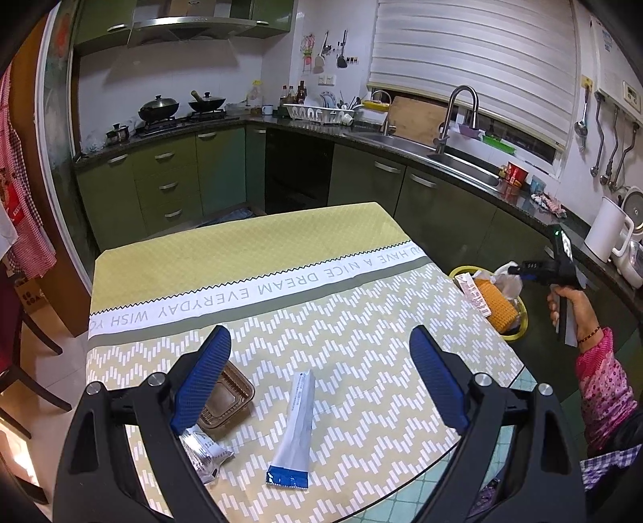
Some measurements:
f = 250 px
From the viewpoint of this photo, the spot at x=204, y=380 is 0.09 m away.
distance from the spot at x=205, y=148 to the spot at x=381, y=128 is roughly 1.18 m
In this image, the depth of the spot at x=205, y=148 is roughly 1.45 m.
